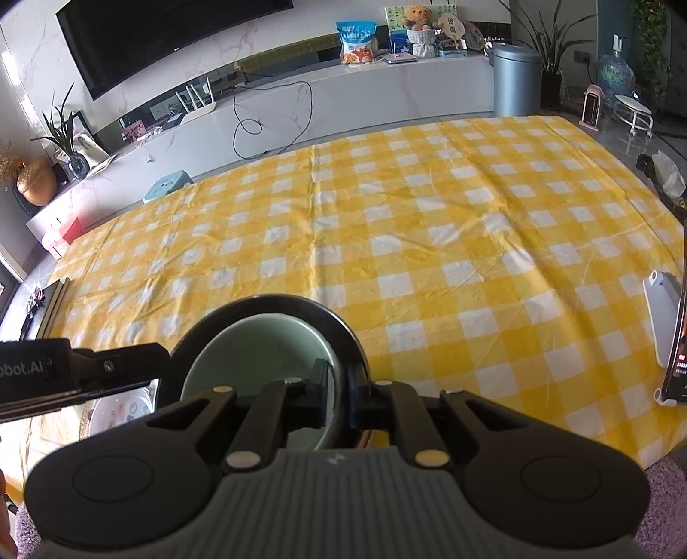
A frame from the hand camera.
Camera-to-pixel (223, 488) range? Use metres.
0.046 m.
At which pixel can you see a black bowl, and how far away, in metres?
(275, 303), 0.176 m
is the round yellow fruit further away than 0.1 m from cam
Round yellow fruit not found.
